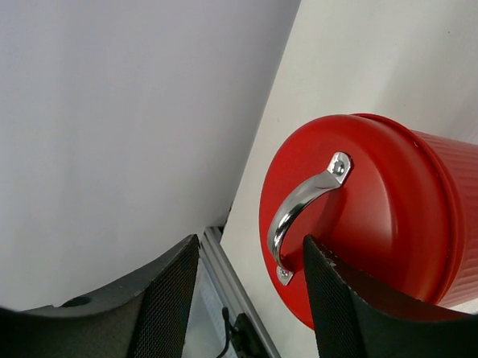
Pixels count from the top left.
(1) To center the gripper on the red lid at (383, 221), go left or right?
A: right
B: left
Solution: A
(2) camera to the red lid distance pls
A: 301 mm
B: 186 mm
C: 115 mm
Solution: C
